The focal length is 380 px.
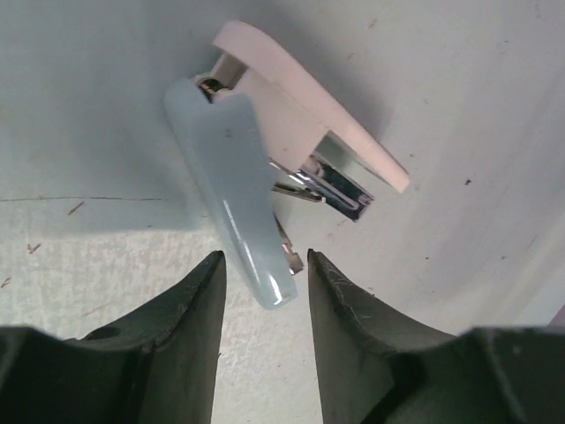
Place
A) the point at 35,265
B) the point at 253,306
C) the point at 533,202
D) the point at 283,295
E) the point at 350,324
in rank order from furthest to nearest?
1. the point at 533,202
2. the point at 253,306
3. the point at 283,295
4. the point at 35,265
5. the point at 350,324

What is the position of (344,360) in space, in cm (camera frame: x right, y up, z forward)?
(1.2, -3.0, 7.7)

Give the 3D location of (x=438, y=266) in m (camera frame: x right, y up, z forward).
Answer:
(0.121, -0.042, 0.298)

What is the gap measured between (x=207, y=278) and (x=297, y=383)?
0.200 metres

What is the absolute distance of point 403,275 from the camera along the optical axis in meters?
0.273

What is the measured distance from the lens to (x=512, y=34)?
19.8 centimetres

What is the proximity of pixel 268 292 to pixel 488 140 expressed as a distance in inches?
7.14

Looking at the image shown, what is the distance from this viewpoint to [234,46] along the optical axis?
0.371ft

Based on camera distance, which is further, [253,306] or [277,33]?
[253,306]

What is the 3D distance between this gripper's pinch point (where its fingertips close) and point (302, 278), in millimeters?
67

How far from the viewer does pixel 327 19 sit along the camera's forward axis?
13.7cm

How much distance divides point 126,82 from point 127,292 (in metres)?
0.083

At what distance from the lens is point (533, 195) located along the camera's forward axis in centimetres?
32.6

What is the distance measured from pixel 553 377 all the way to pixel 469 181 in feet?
0.805

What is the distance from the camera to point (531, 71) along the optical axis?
0.226 m

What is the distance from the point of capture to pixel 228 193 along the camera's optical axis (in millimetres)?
123

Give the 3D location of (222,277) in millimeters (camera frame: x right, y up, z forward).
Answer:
(-22, -24, 136)

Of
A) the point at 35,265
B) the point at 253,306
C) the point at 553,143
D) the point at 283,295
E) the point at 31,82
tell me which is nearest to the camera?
the point at 31,82

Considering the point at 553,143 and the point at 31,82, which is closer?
the point at 31,82

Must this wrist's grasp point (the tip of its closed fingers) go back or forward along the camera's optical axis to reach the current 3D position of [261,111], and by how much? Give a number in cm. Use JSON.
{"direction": "back", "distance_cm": 2.8}

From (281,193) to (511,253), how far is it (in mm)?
308

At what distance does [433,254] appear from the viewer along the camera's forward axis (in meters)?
0.282

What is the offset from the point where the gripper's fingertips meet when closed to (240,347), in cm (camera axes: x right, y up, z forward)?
(-1.7, -5.8, 6.4)

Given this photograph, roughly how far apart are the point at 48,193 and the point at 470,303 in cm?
38.9

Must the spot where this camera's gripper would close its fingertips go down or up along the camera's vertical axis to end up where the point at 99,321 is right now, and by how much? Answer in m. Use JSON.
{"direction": "down", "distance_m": 0.026}

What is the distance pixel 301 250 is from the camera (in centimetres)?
19.7

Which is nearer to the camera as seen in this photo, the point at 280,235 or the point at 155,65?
the point at 155,65
